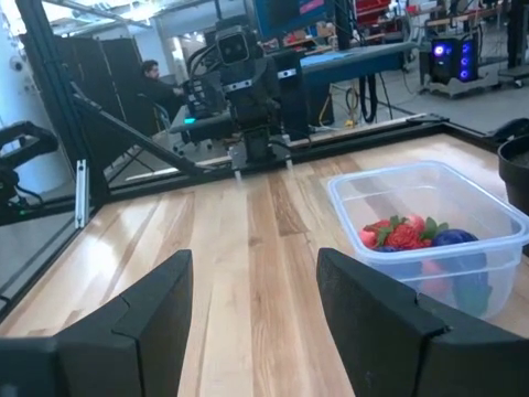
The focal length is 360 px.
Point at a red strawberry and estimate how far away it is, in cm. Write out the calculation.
Pixel: (402, 238)
Opposite edges: (388, 236), (419, 236)
Span in the image = 419 - 388 = 31 px
Physical span ~ 2.8 cm
Distance = focal length * physical span / span in the image = 360 * 2.8 / 31 = 32.5 cm
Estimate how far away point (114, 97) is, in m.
4.299
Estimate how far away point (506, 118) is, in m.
3.135
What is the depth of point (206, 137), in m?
1.099
